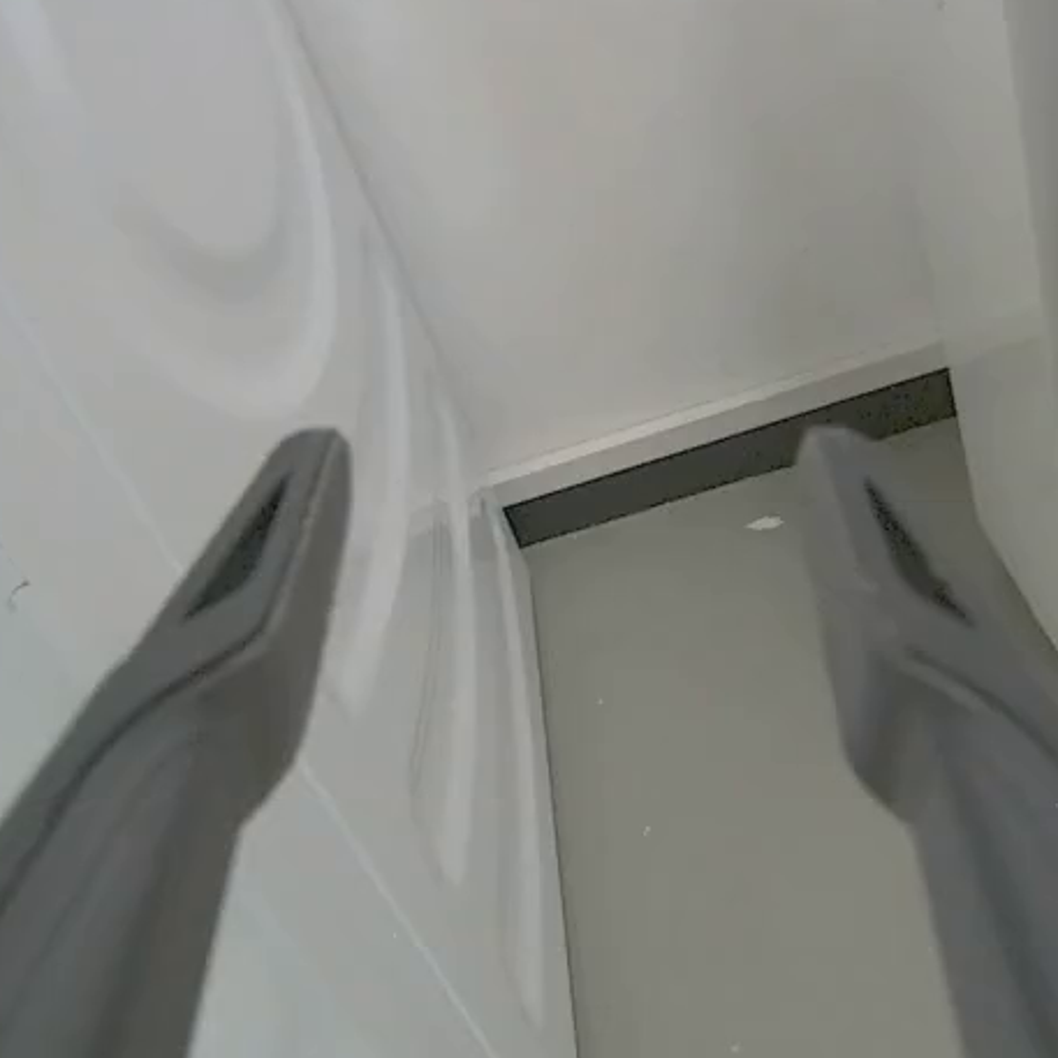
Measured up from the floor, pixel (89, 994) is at 49.4 cm.
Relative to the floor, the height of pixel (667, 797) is 0.0 cm.
